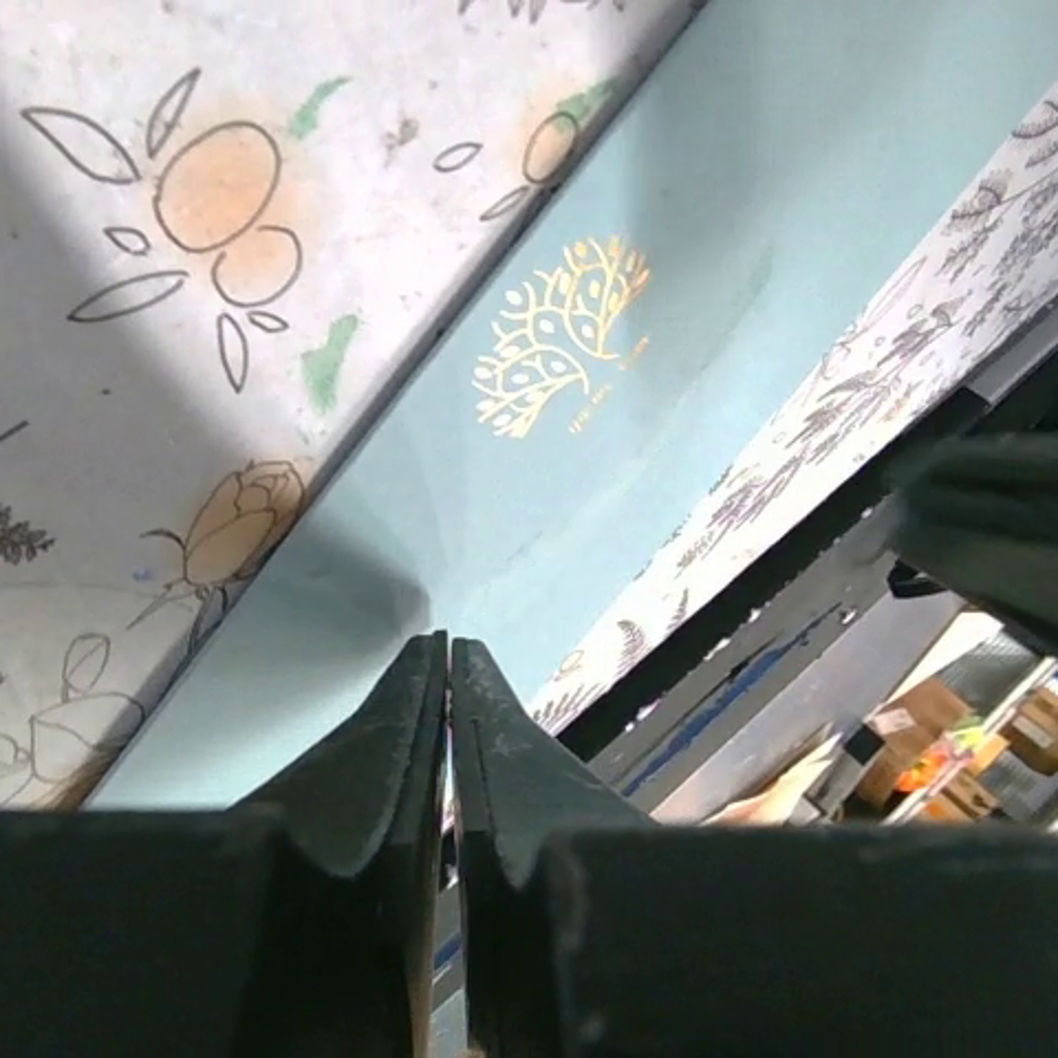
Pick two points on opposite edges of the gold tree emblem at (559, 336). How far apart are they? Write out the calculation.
True size ≈ 3.1 cm
Edge pixels: (513, 437), (603, 241)
Size in pixels = √((603 - 513)² + (437 - 241)²) = 216 px
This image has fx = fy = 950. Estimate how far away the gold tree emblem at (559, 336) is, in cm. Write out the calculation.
Depth = focal length × true size / size in pixels = 950 × 3.1 / 216 = 13.6 cm
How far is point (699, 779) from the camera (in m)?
0.442
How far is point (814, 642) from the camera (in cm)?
39.8
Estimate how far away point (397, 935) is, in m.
0.074
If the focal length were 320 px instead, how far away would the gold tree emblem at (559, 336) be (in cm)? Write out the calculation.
Depth = focal length × true size / size in pixels = 320 × 3.1 / 216 = 4.6 cm
